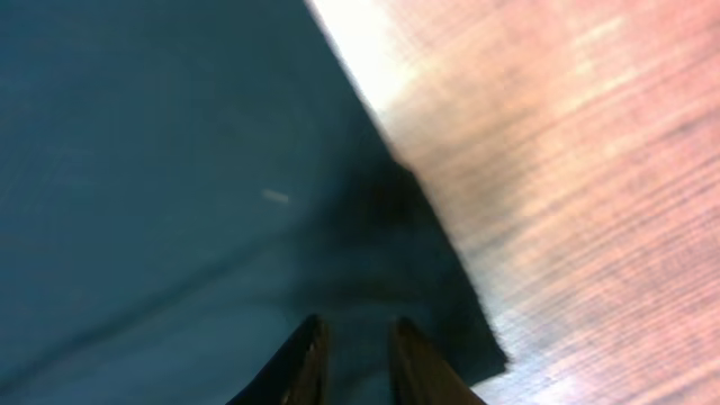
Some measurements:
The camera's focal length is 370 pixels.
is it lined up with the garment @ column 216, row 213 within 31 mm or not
No
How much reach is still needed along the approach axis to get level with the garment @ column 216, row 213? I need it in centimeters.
6.3 cm
